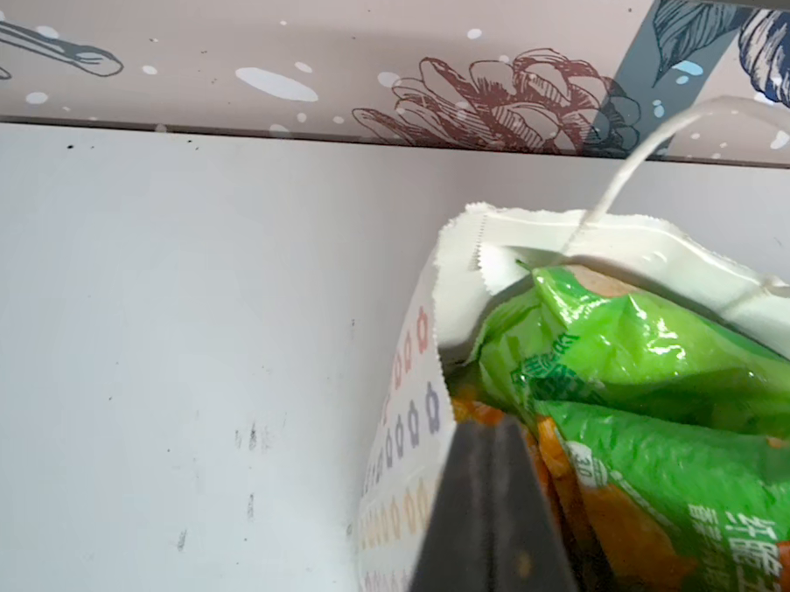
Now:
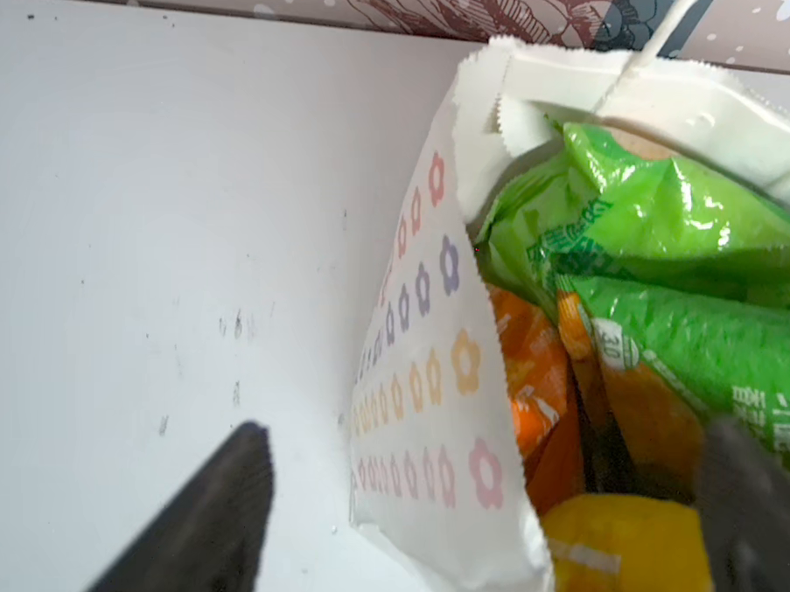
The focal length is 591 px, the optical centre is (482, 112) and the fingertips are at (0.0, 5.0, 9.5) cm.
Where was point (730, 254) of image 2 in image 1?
[686, 377]
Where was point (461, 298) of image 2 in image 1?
[441, 438]
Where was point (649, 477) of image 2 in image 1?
[629, 588]
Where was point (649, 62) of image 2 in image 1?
[601, 217]
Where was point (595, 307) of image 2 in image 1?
[568, 431]
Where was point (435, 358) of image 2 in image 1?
[423, 489]
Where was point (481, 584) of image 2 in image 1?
out of view
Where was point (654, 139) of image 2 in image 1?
[616, 274]
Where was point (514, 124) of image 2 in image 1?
[493, 265]
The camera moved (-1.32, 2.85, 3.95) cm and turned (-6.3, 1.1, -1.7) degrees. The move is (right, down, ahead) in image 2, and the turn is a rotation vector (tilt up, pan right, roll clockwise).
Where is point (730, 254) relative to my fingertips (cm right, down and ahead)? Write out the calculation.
In image 1: (686, 377)
Lens distortion: small
Corrected for the turn = (686, 377) rotated by (6.3, -1.1, 1.7) degrees = (659, 306)
Disparity in x = 659 - 730 = -71 px
Pixels from centre = 659 - 482 = 177 px
Depth = (focal length · move right - pixels from centre · move ahead) / disparity = (591 · (-1.32) - 177 · 3.95) / (-71) = (-780.12 - 699.15) / (-71) = -1479.27 / (-71) = 20.8 cm
Right of the camera ≈ 8.7 cm
Down from the camera ≈ 4.7 cm
From the fingertips = (right, down, depth) - fingertips = (8.7, 4.7, 20.8) - (0.0, 5.0, 9.5) = (8.7, -0.3, 11.3) cm
Between the fingers? no
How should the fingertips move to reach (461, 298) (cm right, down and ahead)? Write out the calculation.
In image 1: (441, 438)
Lens distortion: small, but non-square pixels can throw off triangulation
Depth by eye ≈ 15.1 cm
Right of the camera ≈ -0.5 cm
Down from the camera ≈ 4.5 cm
From the fingertips = (right, down, depth) - fingertips = (-0.5, 4.5, 15.1) - (0.0, 5.0, 9.5) = (-0.5, -0.5, 5.6) cm
Between the fingers? no
